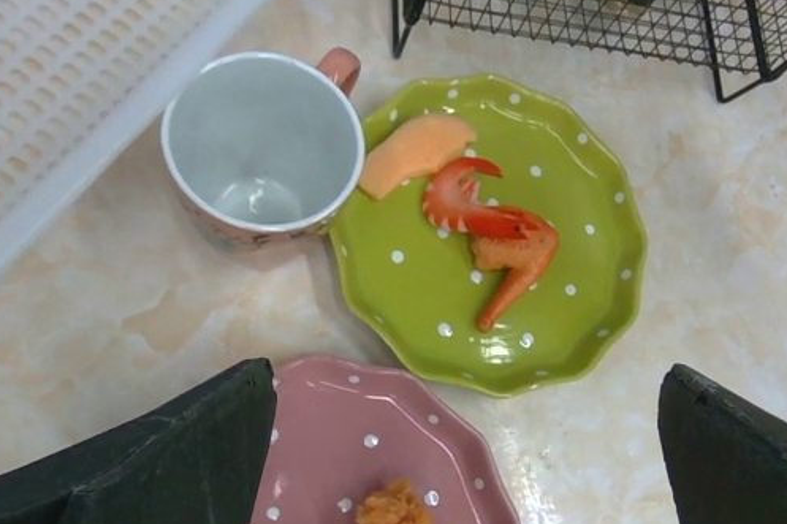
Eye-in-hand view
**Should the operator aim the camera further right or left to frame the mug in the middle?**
left

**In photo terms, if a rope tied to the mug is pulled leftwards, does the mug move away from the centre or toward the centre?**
away from the centre

